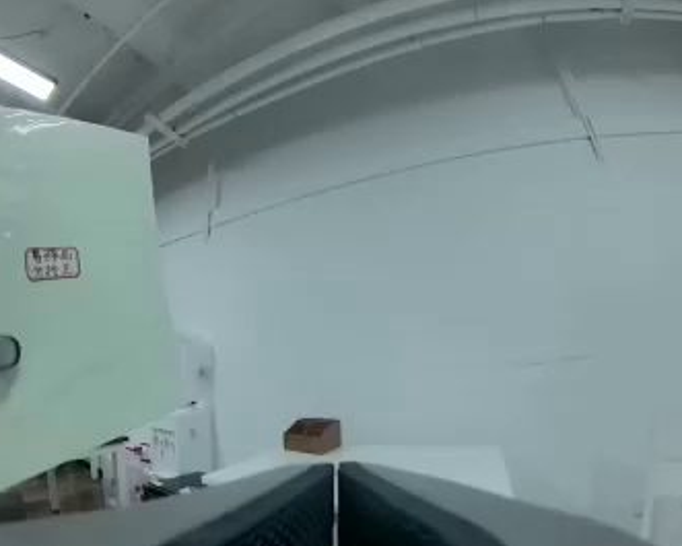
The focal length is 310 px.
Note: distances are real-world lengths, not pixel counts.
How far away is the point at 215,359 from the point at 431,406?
1.380 m

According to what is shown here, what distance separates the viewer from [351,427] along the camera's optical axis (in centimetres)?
145.3

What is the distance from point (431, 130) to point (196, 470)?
248.1 cm

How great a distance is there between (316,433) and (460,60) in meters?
2.352

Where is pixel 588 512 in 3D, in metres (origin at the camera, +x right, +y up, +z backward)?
(1.114, -1.011, -0.924)

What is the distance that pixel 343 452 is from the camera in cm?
114.9

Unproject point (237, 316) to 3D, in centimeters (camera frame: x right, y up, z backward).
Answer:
(-65.9, -27.0, -191.4)

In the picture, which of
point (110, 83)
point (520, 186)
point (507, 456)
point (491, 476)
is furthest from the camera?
point (110, 83)

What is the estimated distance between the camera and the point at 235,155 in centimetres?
237.4

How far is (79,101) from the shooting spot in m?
2.407

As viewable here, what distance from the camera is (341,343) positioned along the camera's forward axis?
1600 millimetres

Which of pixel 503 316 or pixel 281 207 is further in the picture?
pixel 281 207

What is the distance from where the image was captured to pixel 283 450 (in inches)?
46.64

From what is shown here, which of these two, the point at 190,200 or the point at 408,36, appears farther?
the point at 190,200

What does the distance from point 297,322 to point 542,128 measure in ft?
5.681

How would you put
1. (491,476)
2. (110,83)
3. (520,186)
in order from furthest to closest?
1. (110,83)
2. (520,186)
3. (491,476)

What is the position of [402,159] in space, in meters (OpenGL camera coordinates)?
(0.353, 0.654, -1.753)

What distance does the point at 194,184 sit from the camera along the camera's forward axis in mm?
2483

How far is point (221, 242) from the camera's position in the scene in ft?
7.049

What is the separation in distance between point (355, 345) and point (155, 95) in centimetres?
248.4

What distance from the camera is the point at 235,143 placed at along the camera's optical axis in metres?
2.420

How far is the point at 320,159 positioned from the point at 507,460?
1.991 metres

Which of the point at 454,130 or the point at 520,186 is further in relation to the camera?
the point at 454,130
